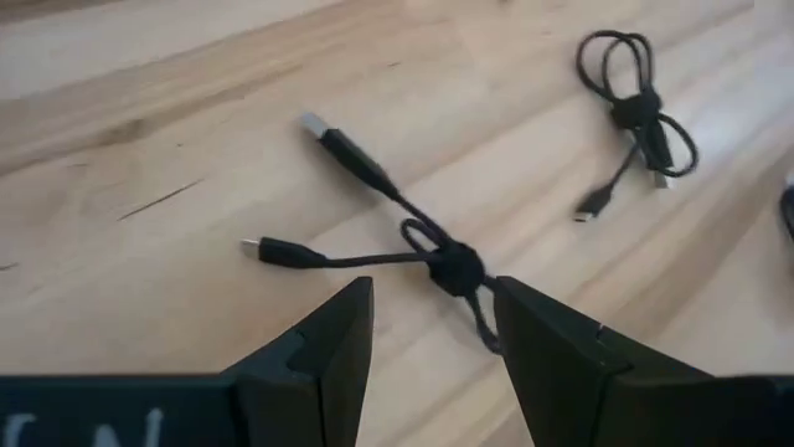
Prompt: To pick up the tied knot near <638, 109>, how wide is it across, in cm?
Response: 1.8 cm.

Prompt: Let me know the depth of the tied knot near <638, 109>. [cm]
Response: 23.2 cm.

